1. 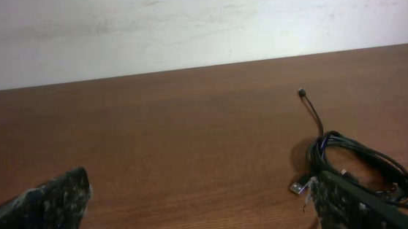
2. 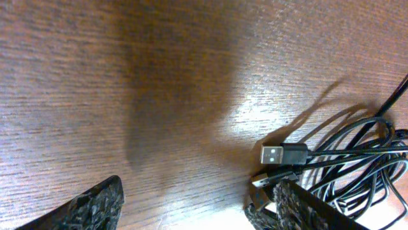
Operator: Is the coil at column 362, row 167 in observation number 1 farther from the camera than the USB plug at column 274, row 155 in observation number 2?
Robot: yes
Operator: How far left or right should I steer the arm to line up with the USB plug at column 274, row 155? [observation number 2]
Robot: right 1.9 inches
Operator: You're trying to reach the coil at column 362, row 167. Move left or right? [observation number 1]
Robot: right
